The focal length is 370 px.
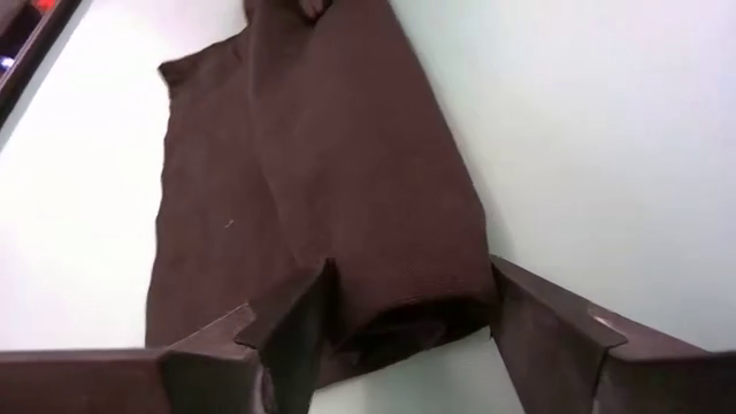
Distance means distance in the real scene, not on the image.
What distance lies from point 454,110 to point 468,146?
0.019 metres

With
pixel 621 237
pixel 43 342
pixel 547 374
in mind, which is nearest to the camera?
pixel 547 374

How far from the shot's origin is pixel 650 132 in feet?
0.398

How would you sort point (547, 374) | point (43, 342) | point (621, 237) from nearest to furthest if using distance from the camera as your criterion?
point (547, 374) → point (621, 237) → point (43, 342)

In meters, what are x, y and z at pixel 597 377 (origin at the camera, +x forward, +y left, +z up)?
(0.060, -0.037, -0.027)

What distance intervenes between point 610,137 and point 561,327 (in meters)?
0.086

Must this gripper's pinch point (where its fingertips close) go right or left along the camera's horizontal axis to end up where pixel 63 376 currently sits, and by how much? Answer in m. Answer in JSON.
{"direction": "left", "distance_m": 0.040}

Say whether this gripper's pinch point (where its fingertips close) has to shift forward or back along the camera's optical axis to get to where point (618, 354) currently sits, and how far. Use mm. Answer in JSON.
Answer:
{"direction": "back", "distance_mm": 53}

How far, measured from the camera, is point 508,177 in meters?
0.134

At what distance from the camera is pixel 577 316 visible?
69mm

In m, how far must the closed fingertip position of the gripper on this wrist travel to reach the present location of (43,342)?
0.217

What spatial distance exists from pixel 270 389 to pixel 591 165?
0.390 feet

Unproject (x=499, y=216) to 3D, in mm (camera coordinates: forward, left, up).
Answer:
(129, -45, -2)

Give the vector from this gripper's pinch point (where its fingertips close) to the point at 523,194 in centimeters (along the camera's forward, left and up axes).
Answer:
(2.0, -4.3, 2.4)

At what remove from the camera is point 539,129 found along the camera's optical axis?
0.447 ft

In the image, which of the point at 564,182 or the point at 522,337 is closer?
the point at 522,337

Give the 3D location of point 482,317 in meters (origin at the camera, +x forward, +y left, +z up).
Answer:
(0.100, -0.030, -0.029)

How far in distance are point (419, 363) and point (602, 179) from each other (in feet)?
0.277

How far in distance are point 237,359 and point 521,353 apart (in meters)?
0.063

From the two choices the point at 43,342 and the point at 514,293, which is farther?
the point at 43,342

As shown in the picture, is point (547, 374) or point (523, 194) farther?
point (523, 194)

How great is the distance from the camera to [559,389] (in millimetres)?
70

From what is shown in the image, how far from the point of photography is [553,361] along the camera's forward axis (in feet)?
0.235

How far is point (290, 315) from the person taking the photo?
7.2 cm

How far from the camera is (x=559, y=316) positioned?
7.0 centimetres

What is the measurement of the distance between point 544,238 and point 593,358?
0.215ft

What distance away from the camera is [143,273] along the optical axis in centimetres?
19.0
